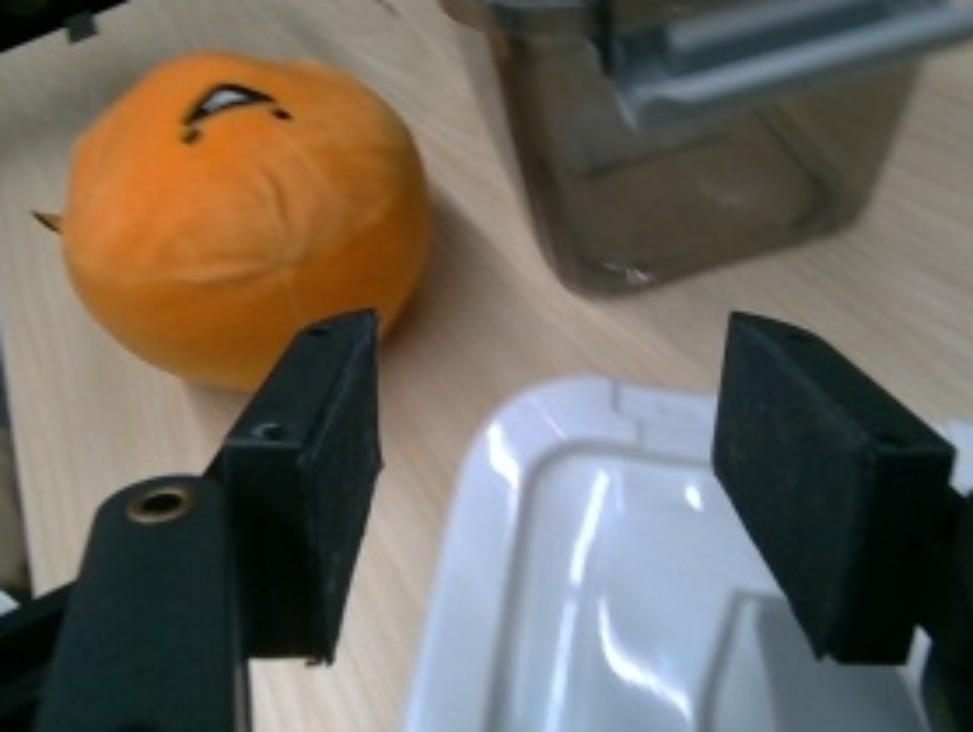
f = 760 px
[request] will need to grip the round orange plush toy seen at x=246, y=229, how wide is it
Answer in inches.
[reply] ~4.6in
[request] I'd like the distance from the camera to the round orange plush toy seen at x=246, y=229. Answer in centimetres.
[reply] ~21.2cm
